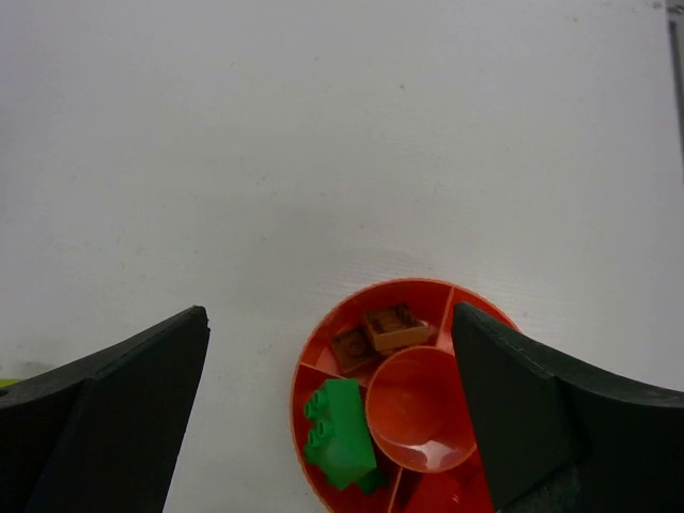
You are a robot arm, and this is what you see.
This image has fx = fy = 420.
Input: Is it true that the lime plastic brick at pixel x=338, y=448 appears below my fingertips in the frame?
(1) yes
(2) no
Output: (1) yes
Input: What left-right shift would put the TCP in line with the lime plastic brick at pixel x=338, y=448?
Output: 0.2 cm to the right
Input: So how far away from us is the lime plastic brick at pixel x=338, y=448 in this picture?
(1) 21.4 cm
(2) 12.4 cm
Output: (1) 21.4 cm
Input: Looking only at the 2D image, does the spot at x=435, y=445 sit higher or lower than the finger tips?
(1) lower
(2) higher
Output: (1) lower
